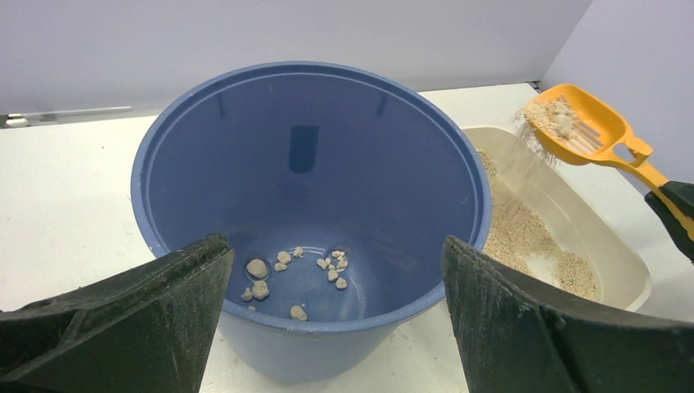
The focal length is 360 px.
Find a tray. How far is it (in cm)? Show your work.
Pixel: (610, 246)
Edge pixels: (500, 129), (638, 306)
Apparent span = √((638 - 500)² + (306 - 129)²) = 224 px
Actual span ≈ 33.3 cm
Depth = focal length · actual span / apparent span = 360 · 33.3 / 224 = 53.5 cm
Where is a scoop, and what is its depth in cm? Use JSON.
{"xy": [585, 123], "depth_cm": 43.9}
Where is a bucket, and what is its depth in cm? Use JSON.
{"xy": [310, 147], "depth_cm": 39.1}
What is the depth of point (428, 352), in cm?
44.8
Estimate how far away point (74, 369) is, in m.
0.066
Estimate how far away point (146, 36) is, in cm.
56.8
